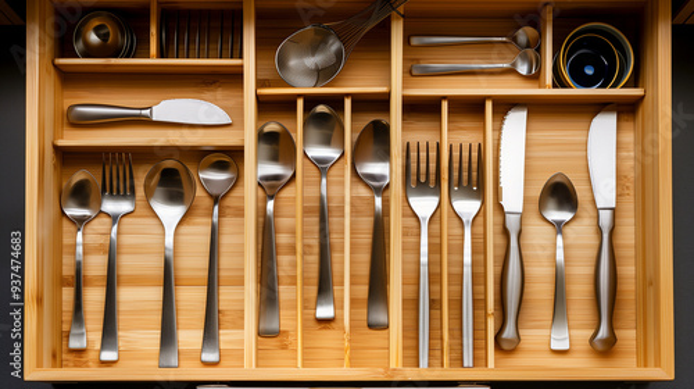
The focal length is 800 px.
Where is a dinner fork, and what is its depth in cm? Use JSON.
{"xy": [425, 211], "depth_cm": 72.5}
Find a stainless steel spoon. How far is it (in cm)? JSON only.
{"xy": [324, 157], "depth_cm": 73.3}
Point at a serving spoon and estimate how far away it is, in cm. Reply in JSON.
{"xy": [271, 181], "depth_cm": 73.0}
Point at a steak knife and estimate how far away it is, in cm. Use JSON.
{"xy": [512, 221], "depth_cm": 72.1}
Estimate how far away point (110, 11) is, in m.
0.735
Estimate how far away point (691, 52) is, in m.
0.761
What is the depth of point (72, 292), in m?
0.734
